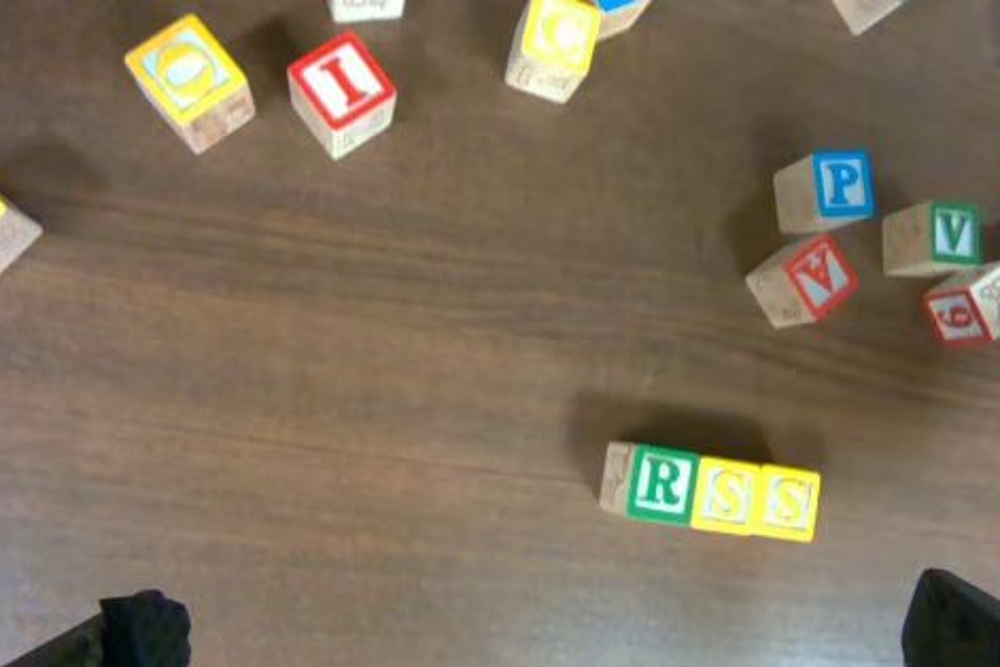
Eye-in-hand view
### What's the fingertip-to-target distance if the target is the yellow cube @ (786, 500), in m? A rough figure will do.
0.24 m

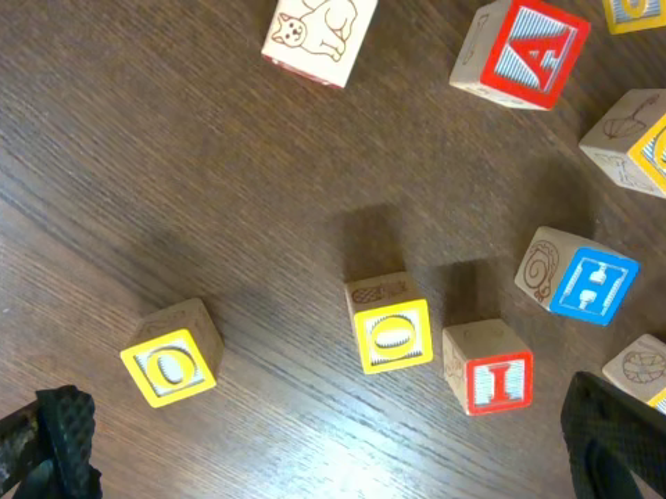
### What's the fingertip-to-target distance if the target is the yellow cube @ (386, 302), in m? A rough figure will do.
0.10 m

